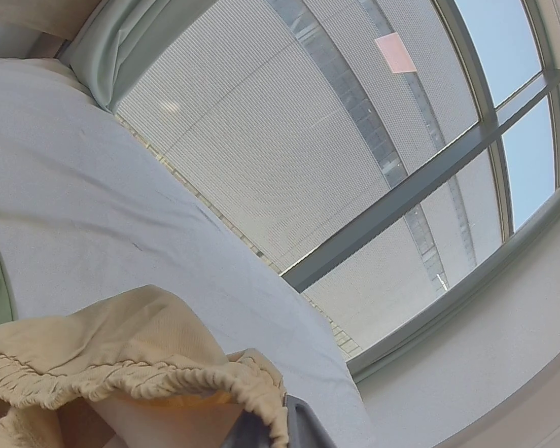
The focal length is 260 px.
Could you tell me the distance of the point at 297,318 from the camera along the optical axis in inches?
44.49

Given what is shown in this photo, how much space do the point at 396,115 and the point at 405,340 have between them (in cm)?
154.0

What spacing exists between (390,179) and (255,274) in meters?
0.970

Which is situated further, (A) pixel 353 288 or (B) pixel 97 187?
(A) pixel 353 288

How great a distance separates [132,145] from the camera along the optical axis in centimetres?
87.5

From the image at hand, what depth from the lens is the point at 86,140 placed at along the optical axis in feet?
2.014

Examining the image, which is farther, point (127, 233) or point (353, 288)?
point (353, 288)

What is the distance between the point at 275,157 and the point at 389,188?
71.4 centimetres

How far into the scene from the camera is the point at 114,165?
2.202 feet

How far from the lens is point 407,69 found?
1.211 metres

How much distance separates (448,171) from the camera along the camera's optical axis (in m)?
1.363

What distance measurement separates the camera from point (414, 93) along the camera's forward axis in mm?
1274

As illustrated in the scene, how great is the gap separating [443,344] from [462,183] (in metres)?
1.155

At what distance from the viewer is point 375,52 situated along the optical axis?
1146mm

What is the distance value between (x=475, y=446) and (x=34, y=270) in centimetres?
282.3

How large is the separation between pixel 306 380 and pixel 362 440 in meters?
0.375

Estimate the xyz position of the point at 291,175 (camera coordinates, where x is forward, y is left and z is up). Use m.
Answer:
(1.341, -0.058, 0.249)

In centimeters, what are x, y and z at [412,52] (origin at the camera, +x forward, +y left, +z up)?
(117.0, -67.6, 90.6)

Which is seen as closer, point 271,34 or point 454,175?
point 271,34

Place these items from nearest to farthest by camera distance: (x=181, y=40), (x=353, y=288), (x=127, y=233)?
(x=127, y=233) < (x=181, y=40) < (x=353, y=288)

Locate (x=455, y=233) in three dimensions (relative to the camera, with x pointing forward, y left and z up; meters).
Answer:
(1.626, -1.217, -0.035)

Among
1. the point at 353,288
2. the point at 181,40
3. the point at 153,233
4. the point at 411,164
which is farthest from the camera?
the point at 353,288

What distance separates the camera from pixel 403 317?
6.149 feet
